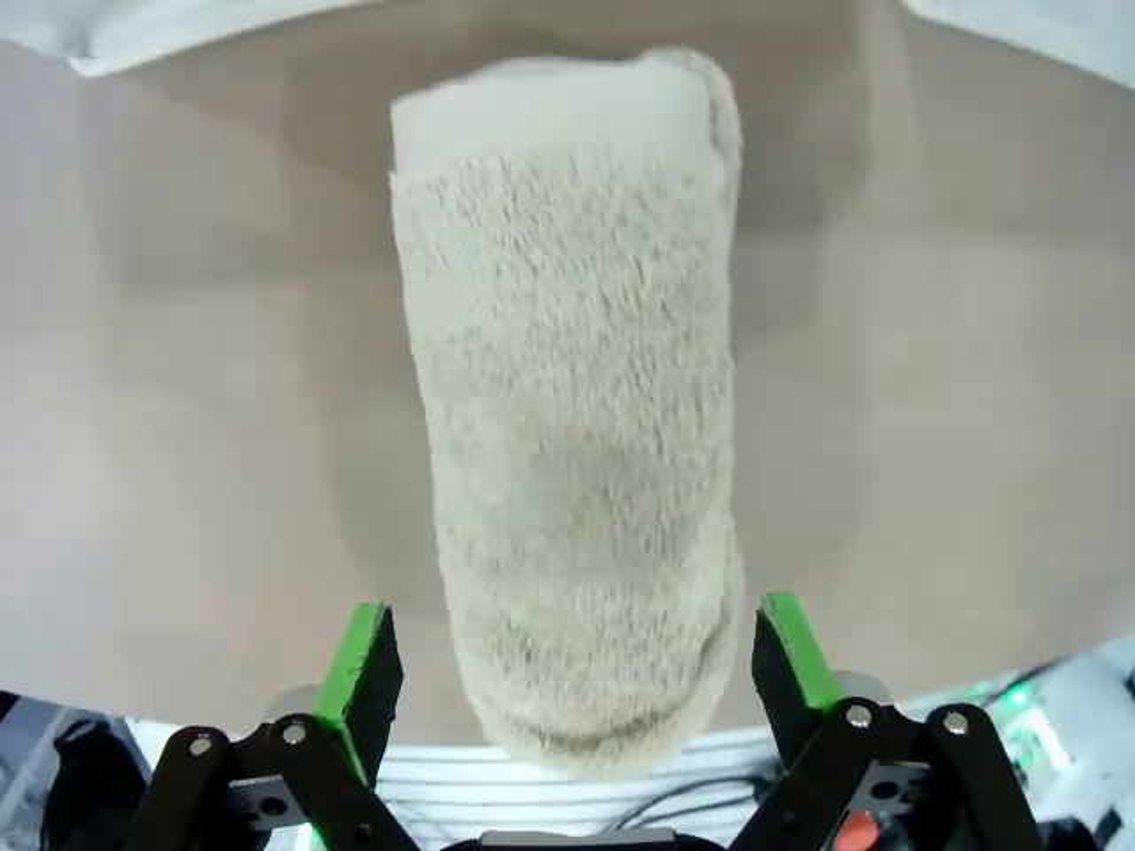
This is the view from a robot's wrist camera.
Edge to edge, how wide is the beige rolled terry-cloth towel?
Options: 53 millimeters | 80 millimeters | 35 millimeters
80 millimeters
